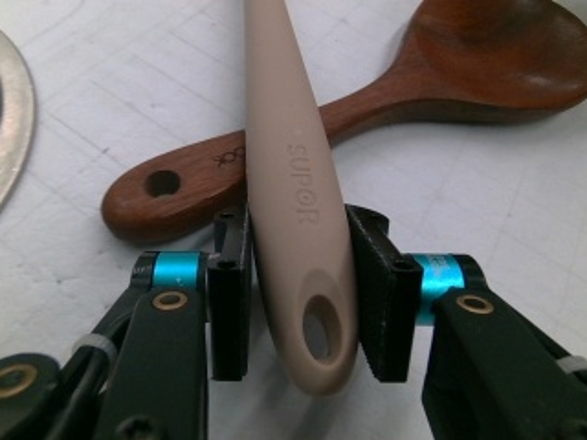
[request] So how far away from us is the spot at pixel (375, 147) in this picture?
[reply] 14.6 centimeters
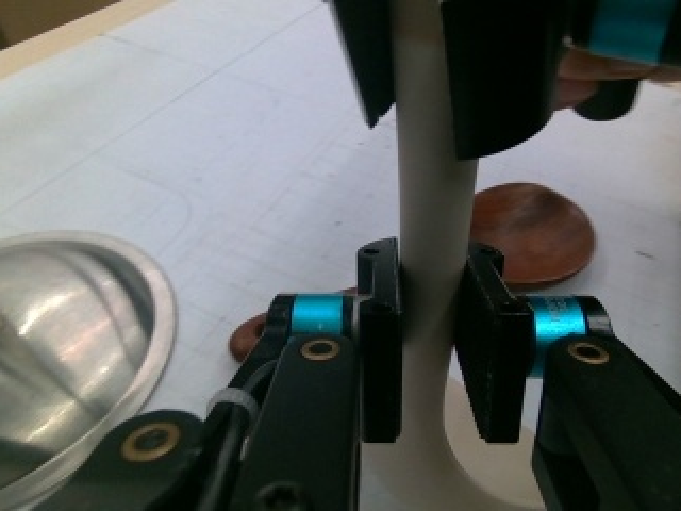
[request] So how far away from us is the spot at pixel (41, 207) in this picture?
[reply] 28.9 centimeters
